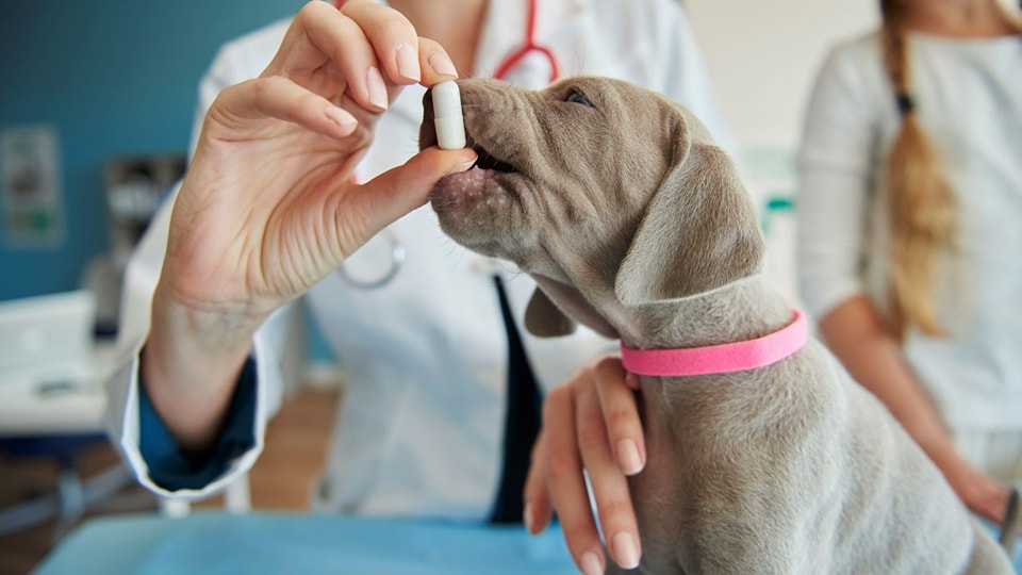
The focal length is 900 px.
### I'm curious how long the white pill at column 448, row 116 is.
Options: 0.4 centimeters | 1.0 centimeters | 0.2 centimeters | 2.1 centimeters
2.1 centimeters

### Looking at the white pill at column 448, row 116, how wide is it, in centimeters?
0.9 centimeters

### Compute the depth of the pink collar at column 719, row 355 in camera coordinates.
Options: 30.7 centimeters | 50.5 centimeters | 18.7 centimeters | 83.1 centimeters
30.7 centimeters

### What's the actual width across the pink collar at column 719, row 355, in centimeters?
0.9 centimeters

